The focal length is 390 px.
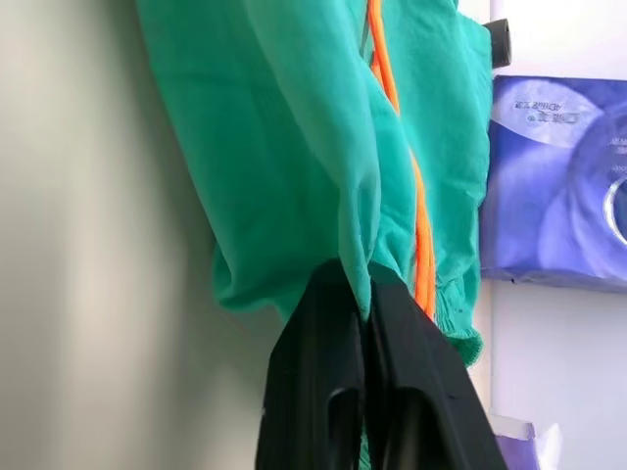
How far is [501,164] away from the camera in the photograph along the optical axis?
1.379 feet

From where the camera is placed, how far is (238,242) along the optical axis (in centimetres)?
8.6

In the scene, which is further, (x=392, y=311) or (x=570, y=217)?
(x=570, y=217)

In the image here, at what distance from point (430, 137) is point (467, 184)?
30mm

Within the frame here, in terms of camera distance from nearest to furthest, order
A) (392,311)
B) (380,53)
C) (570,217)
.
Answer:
(392,311) < (380,53) < (570,217)

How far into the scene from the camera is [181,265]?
0.286 feet

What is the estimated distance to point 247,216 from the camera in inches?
3.44

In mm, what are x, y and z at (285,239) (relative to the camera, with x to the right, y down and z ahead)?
(-6, 1, 90)

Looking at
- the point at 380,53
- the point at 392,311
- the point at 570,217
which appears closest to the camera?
the point at 392,311

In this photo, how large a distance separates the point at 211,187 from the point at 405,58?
129mm

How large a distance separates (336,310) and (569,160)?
455mm

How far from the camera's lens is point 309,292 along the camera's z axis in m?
0.070

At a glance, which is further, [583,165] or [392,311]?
[583,165]

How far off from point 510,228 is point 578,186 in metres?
0.087

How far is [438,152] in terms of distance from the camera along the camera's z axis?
185mm

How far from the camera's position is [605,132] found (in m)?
0.418

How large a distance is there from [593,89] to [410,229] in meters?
0.454

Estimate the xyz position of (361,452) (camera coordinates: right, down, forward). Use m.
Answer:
(0.009, 0.036, 0.065)

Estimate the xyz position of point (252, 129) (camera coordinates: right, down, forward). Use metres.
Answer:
(-0.013, -0.023, 0.085)

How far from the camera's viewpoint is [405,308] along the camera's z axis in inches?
2.67

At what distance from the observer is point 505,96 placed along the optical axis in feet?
1.434
